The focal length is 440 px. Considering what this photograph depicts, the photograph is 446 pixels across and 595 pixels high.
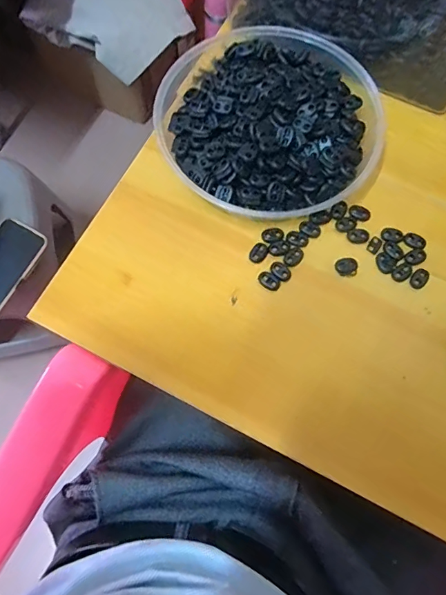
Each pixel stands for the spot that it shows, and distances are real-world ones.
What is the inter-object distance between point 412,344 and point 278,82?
29.1 cm

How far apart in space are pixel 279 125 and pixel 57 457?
37.4cm

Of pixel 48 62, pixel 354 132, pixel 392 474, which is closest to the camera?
pixel 392 474

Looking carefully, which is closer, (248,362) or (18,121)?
(248,362)

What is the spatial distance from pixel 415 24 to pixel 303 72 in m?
0.130

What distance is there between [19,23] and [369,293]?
3.221 ft

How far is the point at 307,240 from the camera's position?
440 mm

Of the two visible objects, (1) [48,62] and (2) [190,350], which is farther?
(1) [48,62]

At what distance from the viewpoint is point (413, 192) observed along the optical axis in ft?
1.508

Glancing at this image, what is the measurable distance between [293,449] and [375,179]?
0.950 feet

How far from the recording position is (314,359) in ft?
1.357

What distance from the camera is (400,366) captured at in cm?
41.1

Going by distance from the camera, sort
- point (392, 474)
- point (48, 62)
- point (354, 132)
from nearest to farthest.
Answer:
point (392, 474) < point (354, 132) < point (48, 62)

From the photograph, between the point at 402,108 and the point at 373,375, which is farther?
the point at 402,108

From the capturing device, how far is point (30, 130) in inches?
44.43

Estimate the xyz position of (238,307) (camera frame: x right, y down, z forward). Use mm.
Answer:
(15, 10, 423)

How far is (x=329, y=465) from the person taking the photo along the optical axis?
391 millimetres

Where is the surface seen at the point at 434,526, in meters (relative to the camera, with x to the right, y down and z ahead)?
(0.184, 0.199, 0.379)

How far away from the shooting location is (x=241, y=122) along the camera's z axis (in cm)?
43.6

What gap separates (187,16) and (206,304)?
2.590 ft

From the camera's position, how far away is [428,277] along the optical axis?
0.427 m

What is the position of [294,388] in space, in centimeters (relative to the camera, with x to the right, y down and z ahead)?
(6.7, 8.5, 40.8)

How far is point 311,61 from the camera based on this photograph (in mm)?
474
